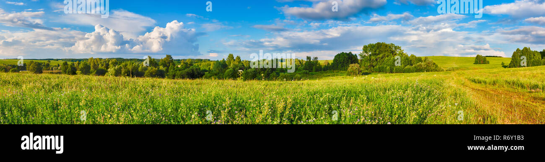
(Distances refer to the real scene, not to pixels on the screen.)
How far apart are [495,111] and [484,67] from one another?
8537cm

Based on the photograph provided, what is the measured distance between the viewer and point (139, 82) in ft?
38.2

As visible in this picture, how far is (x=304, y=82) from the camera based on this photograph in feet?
60.5

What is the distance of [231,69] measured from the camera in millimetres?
58406

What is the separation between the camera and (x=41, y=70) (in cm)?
3212

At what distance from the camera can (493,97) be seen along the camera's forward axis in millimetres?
9734

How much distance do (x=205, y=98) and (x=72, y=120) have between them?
109 inches

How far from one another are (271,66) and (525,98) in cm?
5550

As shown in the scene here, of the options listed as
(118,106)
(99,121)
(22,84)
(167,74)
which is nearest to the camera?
(99,121)

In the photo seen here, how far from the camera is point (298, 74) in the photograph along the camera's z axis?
6756cm

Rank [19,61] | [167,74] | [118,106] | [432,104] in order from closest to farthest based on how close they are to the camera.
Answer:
[118,106]
[432,104]
[19,61]
[167,74]

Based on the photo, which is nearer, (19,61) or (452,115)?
(452,115)

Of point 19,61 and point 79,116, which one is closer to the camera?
point 79,116

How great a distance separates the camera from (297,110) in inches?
241

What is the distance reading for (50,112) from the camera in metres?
5.31

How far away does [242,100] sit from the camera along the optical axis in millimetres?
6402

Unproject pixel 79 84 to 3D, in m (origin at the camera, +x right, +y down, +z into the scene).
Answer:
(-8.45, 0.14, 10.68)

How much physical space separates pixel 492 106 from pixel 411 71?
6260cm

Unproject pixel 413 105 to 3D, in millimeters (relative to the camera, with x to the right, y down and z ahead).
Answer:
(4136, 717, 7145)

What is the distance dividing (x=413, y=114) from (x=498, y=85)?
46.1 ft

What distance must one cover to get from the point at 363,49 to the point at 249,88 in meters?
66.5

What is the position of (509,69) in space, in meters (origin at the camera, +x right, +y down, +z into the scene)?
(28.74, -1.40, 29.58)

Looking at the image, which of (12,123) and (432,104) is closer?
(12,123)
